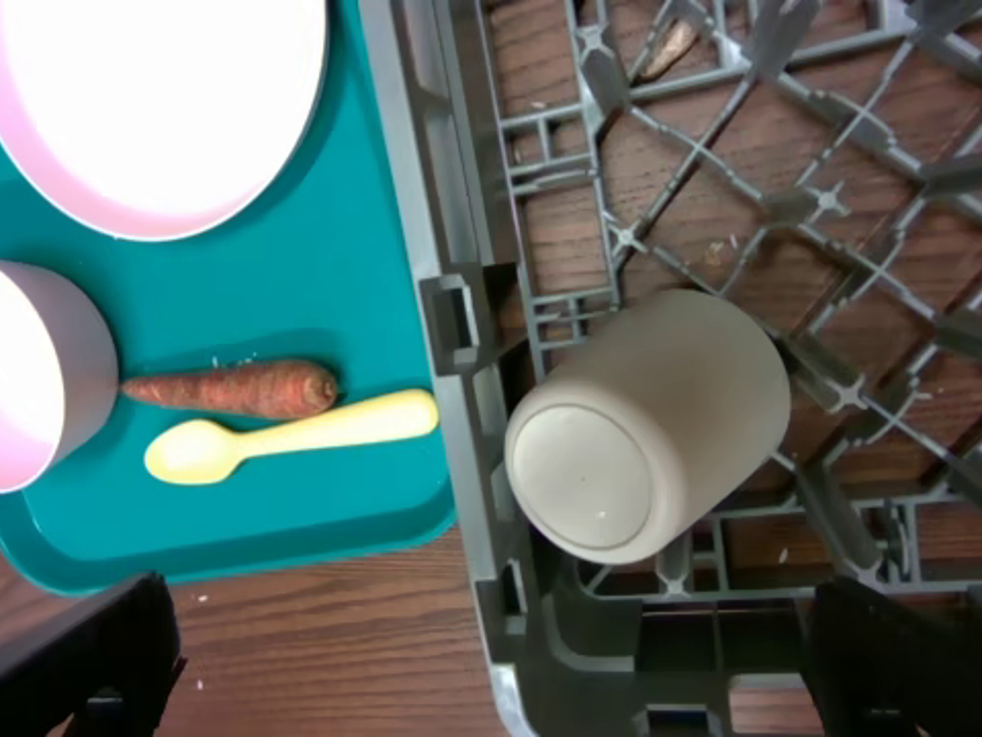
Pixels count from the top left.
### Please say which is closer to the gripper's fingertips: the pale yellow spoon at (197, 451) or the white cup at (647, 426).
The white cup

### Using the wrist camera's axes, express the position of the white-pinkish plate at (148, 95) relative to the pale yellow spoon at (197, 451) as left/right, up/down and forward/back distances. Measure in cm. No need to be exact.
1 cm left; 17 cm up; 2 cm back

